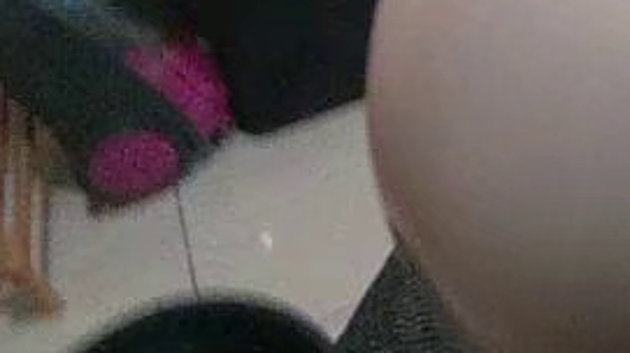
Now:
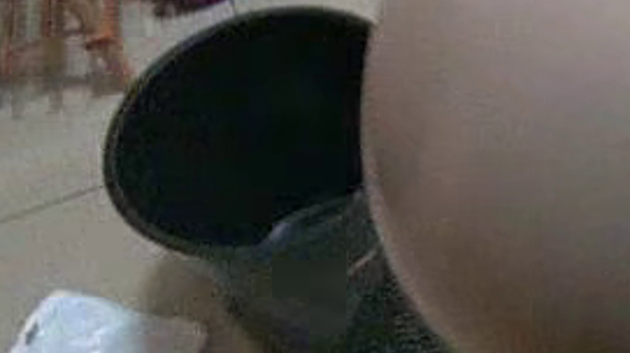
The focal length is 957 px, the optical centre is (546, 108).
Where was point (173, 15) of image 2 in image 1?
[106, 210]
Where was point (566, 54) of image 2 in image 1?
moved
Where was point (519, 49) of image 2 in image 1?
moved
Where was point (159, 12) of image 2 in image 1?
[91, 208]
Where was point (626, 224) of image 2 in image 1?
moved
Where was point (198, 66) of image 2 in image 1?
out of view
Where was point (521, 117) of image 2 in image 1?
moved
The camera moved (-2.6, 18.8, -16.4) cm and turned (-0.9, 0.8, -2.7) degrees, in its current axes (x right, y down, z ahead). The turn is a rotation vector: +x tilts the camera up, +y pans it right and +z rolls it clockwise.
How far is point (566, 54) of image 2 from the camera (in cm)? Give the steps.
Same point in image 1: it moved, so can't triangulate
Estimated depth ≈ 4.6 cm
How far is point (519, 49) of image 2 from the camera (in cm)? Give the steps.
Same point in image 1: it moved, so can't triangulate
Estimated depth ≈ 4.7 cm
